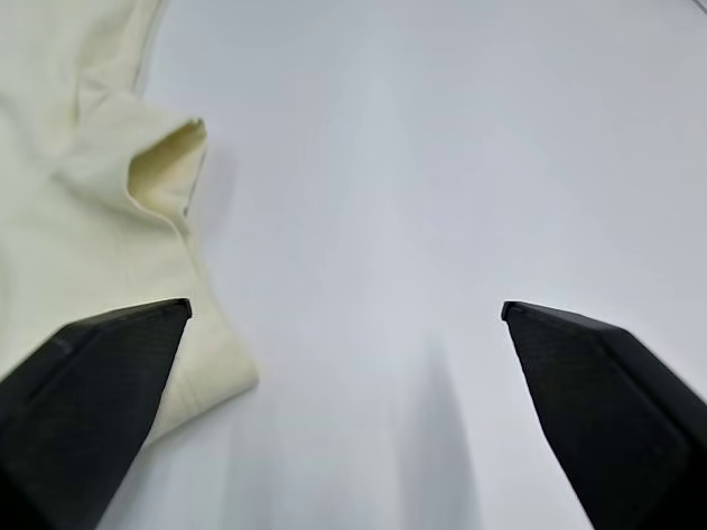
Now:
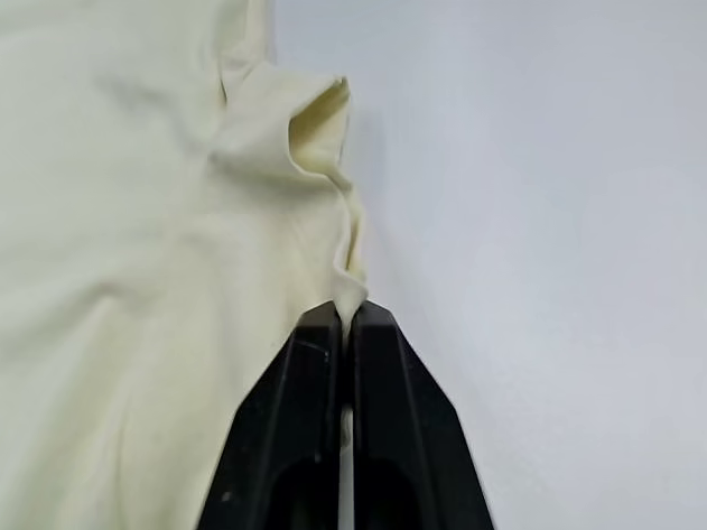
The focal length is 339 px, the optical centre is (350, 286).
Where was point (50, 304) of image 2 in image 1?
out of view
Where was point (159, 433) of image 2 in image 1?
out of view
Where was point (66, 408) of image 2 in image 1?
out of view
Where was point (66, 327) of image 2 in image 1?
out of view
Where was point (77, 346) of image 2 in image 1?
out of view
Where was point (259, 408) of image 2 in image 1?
on the gripper
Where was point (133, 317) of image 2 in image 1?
out of view
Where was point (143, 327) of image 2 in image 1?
out of view
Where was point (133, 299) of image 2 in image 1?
out of view
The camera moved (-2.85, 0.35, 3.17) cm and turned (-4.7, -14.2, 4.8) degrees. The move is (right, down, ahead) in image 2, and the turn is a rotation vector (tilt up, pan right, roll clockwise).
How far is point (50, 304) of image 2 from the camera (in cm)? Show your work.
Same point in image 1: out of view, so can't triangulate
Estimated depth ≈ 12.0 cm
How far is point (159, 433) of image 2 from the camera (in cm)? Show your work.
Same point in image 1: out of view, so can't triangulate
Estimated depth ≈ 9.8 cm
